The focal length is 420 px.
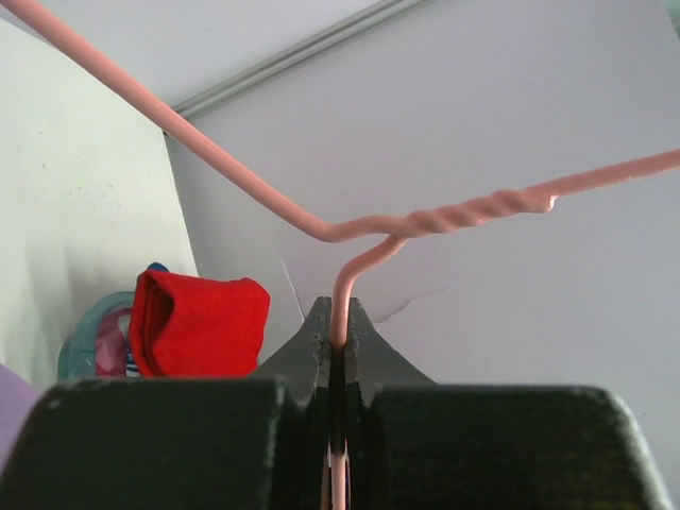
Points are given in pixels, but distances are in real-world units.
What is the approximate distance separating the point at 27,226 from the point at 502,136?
29.41 inches

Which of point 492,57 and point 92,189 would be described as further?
point 492,57

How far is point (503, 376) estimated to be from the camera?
2.365ft

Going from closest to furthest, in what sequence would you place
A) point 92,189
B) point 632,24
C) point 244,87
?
point 92,189, point 632,24, point 244,87

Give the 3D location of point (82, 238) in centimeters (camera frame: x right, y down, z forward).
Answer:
(-37.3, -2.8, 58.6)

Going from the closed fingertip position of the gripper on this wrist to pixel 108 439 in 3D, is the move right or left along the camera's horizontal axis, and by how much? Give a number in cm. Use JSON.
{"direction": "left", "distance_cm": 1.7}

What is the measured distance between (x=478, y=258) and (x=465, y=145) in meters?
0.213

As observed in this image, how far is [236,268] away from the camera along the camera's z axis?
873 millimetres

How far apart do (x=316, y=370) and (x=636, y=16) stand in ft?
3.011

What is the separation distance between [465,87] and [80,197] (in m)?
0.681

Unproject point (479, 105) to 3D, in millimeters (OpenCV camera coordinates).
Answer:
(252, -283, 766)

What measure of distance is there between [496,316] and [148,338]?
557 mm

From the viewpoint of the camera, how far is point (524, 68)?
2.461 feet

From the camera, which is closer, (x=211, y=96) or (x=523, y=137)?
(x=523, y=137)

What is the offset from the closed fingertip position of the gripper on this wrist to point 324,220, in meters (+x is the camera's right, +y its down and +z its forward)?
(-0.037, -0.093, 0.679)

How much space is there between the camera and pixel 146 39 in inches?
28.21

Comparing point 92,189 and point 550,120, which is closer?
point 92,189

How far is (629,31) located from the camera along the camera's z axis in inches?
27.95

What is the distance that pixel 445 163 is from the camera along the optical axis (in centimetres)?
77.5

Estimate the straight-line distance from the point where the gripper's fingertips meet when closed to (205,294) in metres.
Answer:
0.452

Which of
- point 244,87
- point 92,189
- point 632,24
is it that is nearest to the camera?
point 92,189

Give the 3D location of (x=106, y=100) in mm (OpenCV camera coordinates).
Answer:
(-421, -280, 729)

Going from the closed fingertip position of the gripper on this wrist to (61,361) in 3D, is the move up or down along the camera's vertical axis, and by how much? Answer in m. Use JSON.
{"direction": "down", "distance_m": 0.107}

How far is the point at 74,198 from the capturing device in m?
0.597

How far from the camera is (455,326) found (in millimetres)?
748

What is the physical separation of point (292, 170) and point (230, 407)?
84.9 cm

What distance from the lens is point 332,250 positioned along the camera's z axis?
821 millimetres
